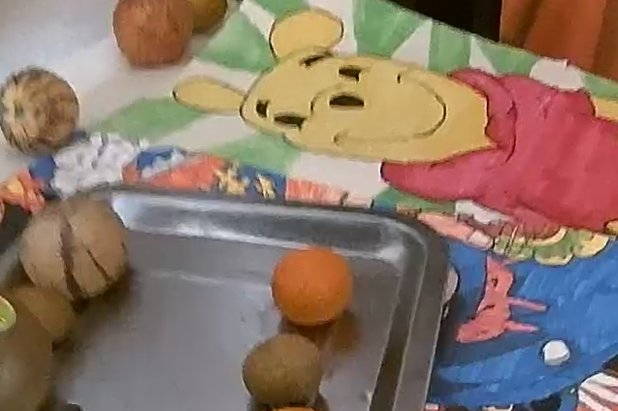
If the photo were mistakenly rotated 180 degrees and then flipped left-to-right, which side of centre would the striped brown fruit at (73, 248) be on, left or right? Left.
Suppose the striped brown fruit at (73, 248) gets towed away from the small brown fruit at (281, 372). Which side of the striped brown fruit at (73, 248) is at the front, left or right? Left.
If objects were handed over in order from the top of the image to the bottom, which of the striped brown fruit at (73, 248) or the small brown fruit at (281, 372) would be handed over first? The striped brown fruit.
